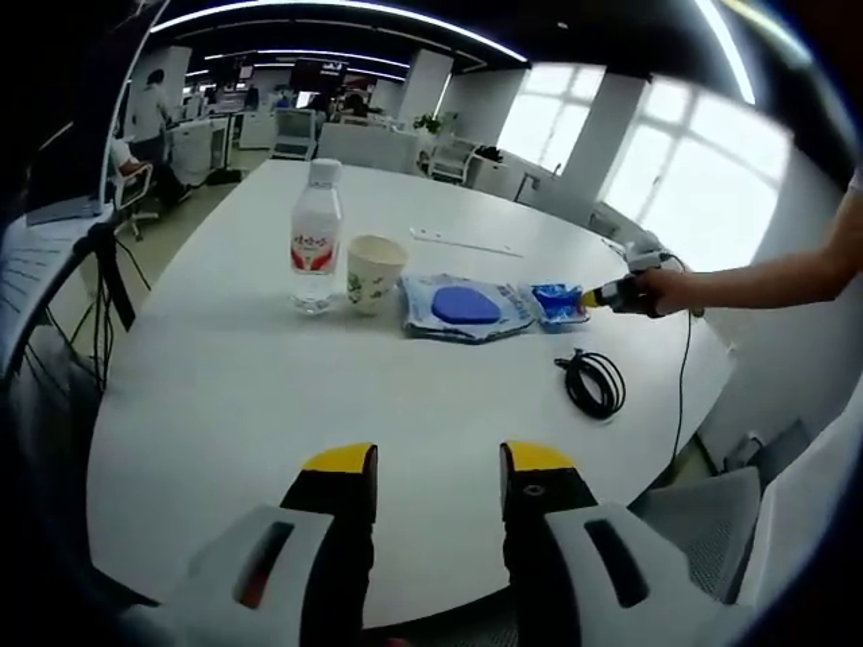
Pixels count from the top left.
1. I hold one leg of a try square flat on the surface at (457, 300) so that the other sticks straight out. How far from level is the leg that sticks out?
88 degrees.
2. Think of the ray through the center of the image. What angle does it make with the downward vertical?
52 degrees.
